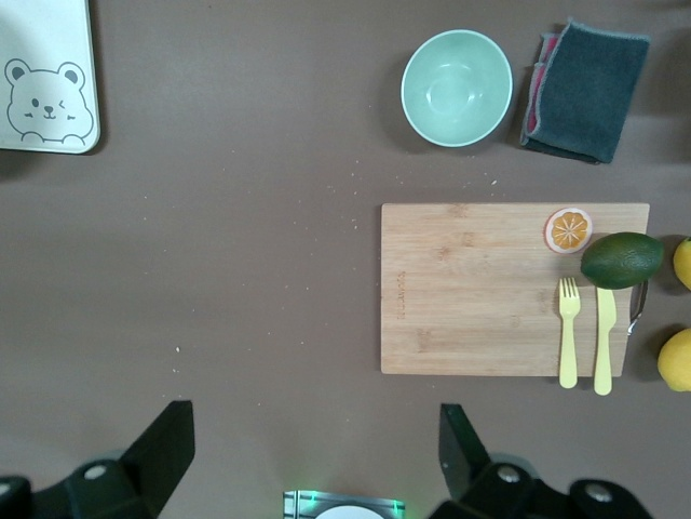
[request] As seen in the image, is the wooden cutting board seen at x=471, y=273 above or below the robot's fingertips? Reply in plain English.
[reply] In the image, the wooden cutting board seen at x=471, y=273 is above the robot's fingertips.
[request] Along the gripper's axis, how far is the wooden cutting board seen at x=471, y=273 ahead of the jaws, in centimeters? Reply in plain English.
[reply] The wooden cutting board seen at x=471, y=273 lies ahead of the gripper tips, along the gripper axis, by 37.9 centimeters.
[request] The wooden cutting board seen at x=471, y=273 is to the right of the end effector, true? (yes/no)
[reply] Yes
